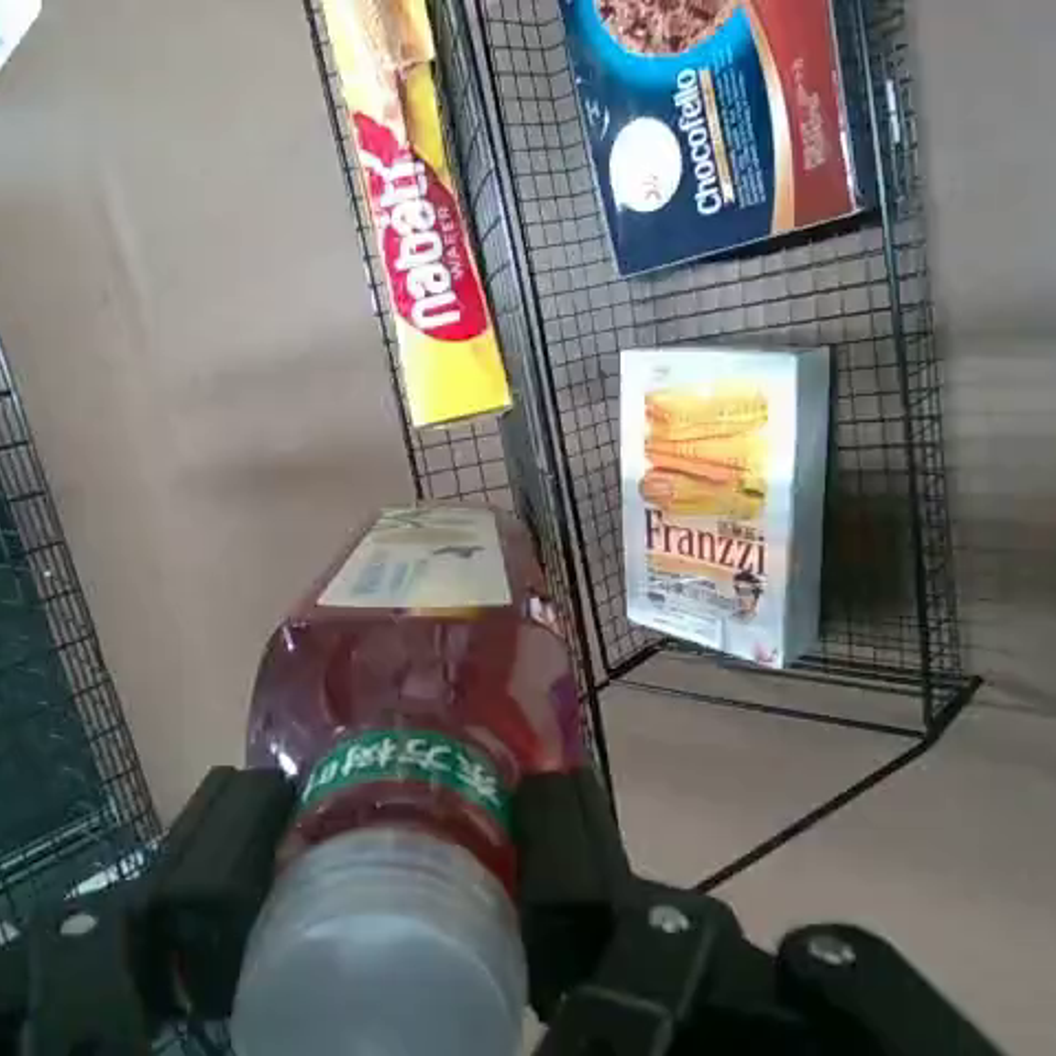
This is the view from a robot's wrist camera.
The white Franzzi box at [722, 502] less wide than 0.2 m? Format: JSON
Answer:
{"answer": true}
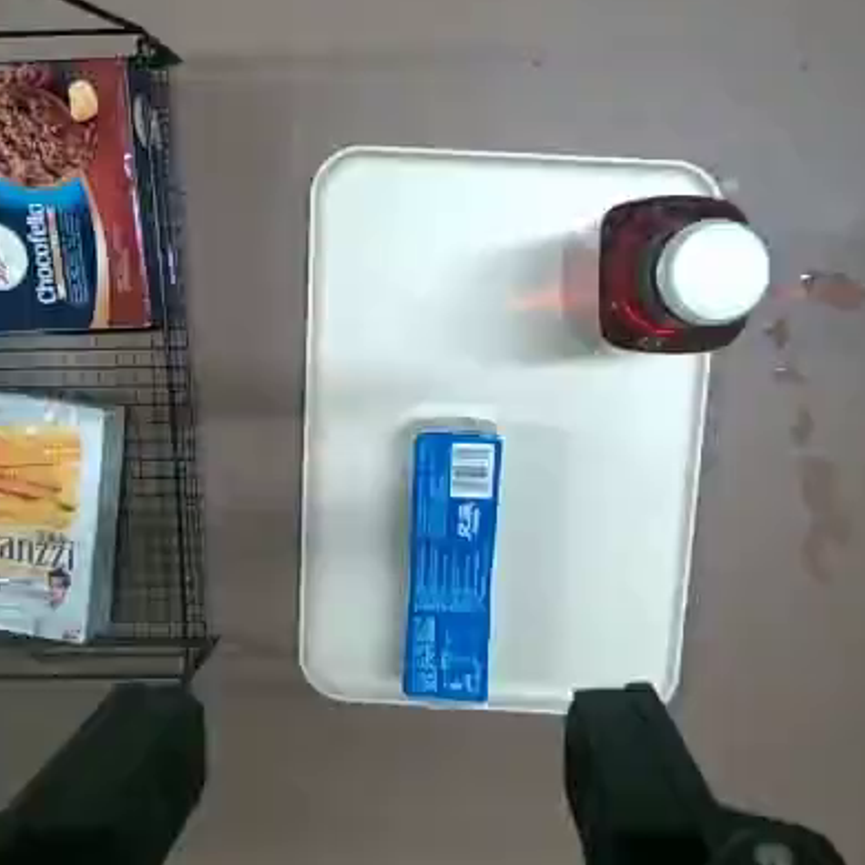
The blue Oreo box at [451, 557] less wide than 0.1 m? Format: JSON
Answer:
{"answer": true}
